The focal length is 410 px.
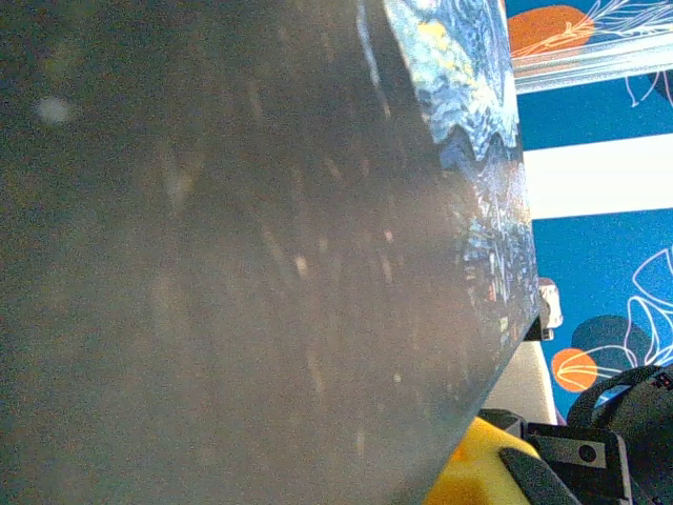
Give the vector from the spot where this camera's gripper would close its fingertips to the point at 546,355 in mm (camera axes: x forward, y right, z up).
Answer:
(516, 308, -121)

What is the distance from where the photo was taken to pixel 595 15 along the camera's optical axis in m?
0.549

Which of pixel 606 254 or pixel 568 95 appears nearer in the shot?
pixel 606 254

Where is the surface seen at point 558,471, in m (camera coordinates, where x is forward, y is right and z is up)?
(0.162, 0.087, -0.088)

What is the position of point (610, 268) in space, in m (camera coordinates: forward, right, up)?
(0.605, 0.403, -0.028)

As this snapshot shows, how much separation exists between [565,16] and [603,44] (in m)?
0.109

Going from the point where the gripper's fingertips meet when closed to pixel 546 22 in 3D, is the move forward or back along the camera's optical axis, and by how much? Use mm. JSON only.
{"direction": "forward", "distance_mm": 467}

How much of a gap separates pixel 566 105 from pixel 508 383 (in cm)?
61.6

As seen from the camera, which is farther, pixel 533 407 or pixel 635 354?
pixel 635 354

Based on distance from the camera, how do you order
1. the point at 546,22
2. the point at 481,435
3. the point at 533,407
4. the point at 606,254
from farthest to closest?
the point at 606,254 > the point at 546,22 > the point at 533,407 > the point at 481,435

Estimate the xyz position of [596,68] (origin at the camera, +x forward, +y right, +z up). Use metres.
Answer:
(0.630, 0.399, 0.279)

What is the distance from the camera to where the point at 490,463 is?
0.060 meters

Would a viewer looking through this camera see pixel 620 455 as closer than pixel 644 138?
Yes

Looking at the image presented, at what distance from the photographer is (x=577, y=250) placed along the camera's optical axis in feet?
2.030

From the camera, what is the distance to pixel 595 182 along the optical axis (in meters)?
0.626

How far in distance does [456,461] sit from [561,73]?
735mm

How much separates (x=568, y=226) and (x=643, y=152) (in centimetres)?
15.6

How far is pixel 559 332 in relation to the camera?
609mm

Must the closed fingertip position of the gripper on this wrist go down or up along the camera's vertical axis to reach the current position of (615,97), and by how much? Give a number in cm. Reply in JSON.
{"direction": "up", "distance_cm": 27.2}

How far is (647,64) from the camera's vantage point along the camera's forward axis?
61.9 centimetres

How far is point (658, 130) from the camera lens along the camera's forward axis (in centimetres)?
61.5

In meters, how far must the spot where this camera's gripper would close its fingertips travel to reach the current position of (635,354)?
0.656

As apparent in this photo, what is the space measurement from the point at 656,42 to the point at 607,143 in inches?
6.03

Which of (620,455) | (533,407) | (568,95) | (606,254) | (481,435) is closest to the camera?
(481,435)

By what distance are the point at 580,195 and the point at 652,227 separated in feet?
0.349

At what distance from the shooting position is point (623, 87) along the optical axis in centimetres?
63.4

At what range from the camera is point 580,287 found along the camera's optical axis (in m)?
0.611
